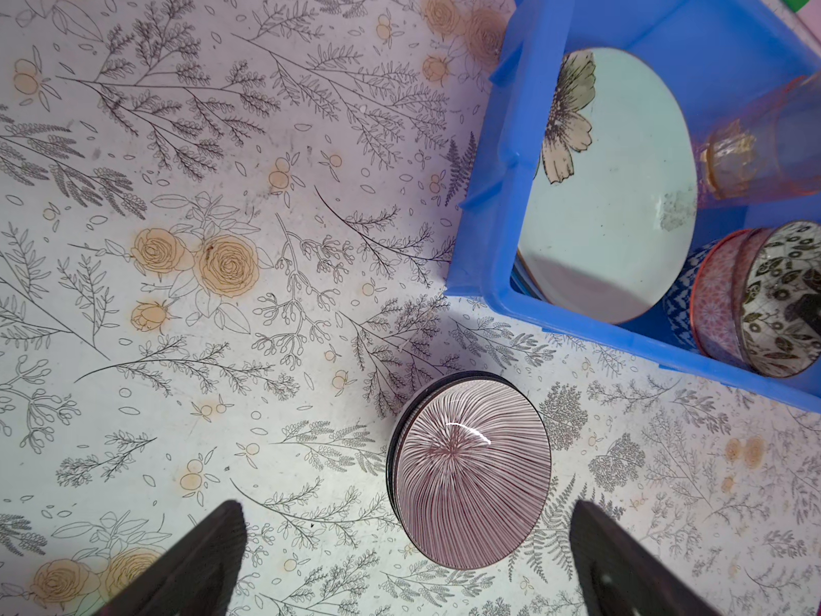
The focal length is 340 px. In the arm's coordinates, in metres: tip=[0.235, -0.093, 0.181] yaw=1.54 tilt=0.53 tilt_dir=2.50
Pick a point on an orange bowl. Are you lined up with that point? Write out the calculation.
Orange bowl: pixel (715, 309)
Spot straight below the gripper: (331, 386)
Error right in the picture ≈ 0.291 m
Error up in the picture ≈ 0.053 m
Picture right, in the arm's axes = (cos(yaw), sin(yaw)) = (cos(1.54), sin(1.54)) = (0.031, 1.000)
Picture up, in the arm's axes = (-sin(yaw), cos(yaw)) = (-1.000, 0.031)
Move = error right × picture right + error up × picture up = 0.291 × (0.031, 1.000) + 0.053 × (-1.000, 0.031) = (-0.044, 0.293) m
New position = tip + move = (0.235, -0.093) + (-0.044, 0.293) = (0.191, 0.200) m
Distance to move = √((-0.044)² + 0.293²) = 0.296 m
Lined up (within 0.02 m)? 0.296 ≥ 0.02, so no
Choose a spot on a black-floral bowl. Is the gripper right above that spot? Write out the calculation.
Black-floral bowl: pixel (778, 267)
Spot straight below the gripper: (331, 386)
Error right in the picture ≈ 0.305 m
Error up in the picture ≈ 0.081 m
Picture right, in the arm's axes = (cos(yaw), sin(yaw)) = (cos(1.54), sin(1.54)) = (0.031, 1.000)
Picture up, in the arm's axes = (-sin(yaw), cos(yaw)) = (-1.000, 0.031)
Move = error right × picture right + error up × picture up = 0.305 × (0.031, 1.000) + 0.081 × (-1.000, 0.031) = (-0.072, 0.308) m
New position = tip + move = (0.235, -0.093) + (-0.072, 0.308) = (0.163, 0.215) m
Distance to move = √((-0.072)² + 0.308²) = 0.316 m
Lined up (within 0.02 m)? 0.316 ≥ 0.02, so no
